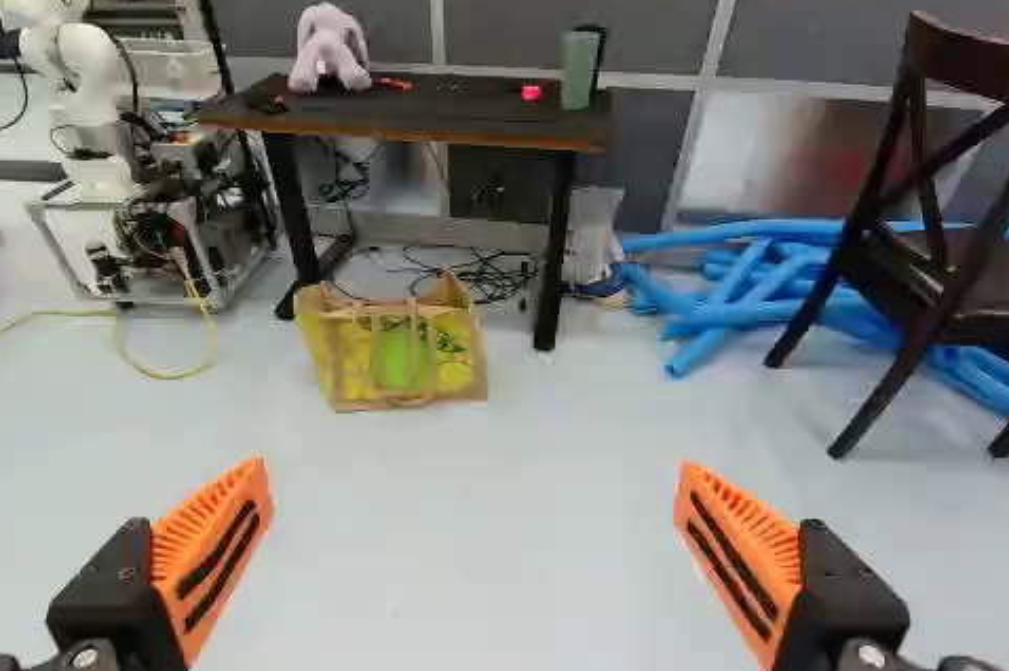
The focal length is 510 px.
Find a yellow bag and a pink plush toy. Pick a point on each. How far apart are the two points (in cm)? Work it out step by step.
Yellow bag: at (381, 353), depth ≈ 137.7 cm
Pink plush toy: at (330, 47), depth ≈ 147.1 cm
Offset across the image ≈ 91.6 cm
Depth offset = 147.1 − 137.7 = 9.4 cm
Distance = √(offset across the image² + depth offset²) = √(91.6² + 9.4²) = 92.1 cm
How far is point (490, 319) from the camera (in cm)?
174.2
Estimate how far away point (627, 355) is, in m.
1.599
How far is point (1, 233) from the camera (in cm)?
226.8
